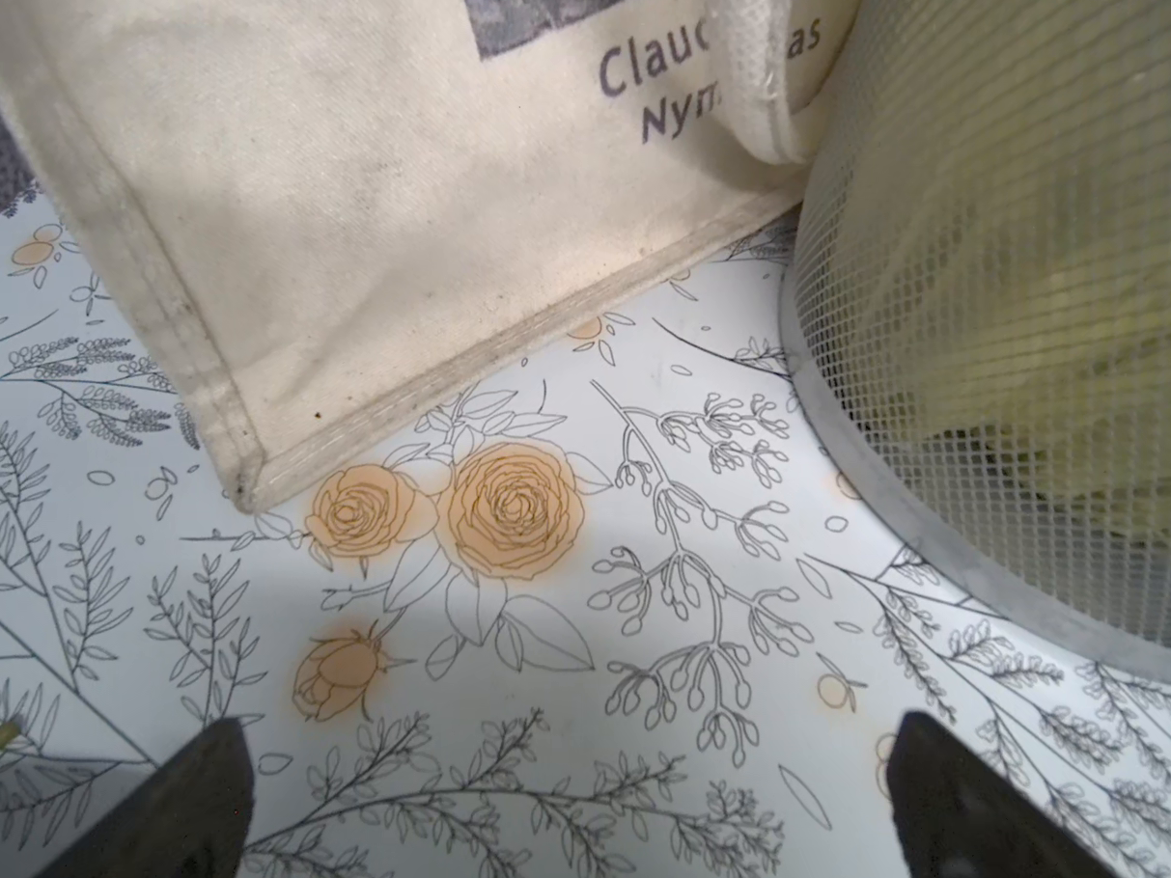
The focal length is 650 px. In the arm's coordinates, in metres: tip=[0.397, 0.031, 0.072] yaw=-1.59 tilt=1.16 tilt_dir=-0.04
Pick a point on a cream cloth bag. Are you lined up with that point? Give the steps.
Cream cloth bag: pixel (375, 90)
Where the gripper would land if it went straight down: (556, 807)
Error right in the picture ≈ -0.042 m
Error up in the picture ≈ 0.118 m
Picture right, in the arm's axes = (cos(yaw), sin(yaw)) = (cos(-1.59), sin(-1.59)) = (-0.019, -1.000)
Picture up, in the arm's axes = (-sin(yaw), cos(yaw)) = (1.000, -0.019)
Move = error right × picture right + error up × picture up = -0.042 × (-0.019, -1.000) + 0.118 × (1.000, -0.019) = (0.119, 0.040) m
Goal = tip + move = (0.397, 0.031) + (0.119, 0.040) = (0.516, 0.071) m
Length of the move = √(0.119² + 0.040²) = 0.126 m
Lined up (within 0.02 m)? 0.126 ≥ 0.02, so no
